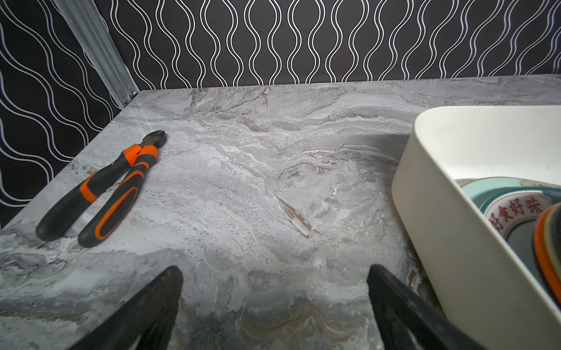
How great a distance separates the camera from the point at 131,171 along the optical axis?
0.215 m

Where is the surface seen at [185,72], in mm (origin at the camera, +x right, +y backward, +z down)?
(-197, -429, -189)

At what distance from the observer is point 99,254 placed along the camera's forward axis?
0.569ft

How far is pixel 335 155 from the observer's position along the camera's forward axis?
251 millimetres

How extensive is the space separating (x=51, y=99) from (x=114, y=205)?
10.45 inches

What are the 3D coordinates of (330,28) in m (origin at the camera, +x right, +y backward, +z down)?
(0.107, -0.384, -0.249)

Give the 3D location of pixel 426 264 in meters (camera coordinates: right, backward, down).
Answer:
(0.113, -0.148, 0.071)

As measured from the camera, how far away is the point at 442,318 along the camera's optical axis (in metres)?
0.061

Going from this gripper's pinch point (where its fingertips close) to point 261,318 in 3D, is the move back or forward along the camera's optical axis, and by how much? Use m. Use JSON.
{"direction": "forward", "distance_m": 0.044}

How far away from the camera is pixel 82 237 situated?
0.165 m

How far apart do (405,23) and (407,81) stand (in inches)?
4.04

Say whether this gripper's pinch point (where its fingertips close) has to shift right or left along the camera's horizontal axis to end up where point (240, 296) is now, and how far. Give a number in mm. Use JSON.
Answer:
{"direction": "left", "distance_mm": 26}

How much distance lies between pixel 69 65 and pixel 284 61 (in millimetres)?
383

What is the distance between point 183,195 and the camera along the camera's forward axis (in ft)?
0.706

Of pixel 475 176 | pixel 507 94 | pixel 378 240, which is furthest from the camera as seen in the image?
pixel 507 94

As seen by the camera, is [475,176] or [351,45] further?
[351,45]

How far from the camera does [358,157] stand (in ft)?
0.810

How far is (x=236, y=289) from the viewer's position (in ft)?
0.496

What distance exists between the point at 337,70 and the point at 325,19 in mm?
96

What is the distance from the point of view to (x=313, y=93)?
370 millimetres

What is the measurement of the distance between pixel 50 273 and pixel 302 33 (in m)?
0.464

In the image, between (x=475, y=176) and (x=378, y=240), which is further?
(x=475, y=176)

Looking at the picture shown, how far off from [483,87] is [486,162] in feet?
0.846

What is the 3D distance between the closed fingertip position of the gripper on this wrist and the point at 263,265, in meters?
0.075

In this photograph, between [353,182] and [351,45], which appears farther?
[351,45]

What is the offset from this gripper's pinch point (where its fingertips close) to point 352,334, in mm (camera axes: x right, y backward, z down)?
(52, -37, 55)

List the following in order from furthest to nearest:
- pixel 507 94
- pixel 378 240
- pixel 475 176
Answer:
pixel 507 94 > pixel 475 176 > pixel 378 240
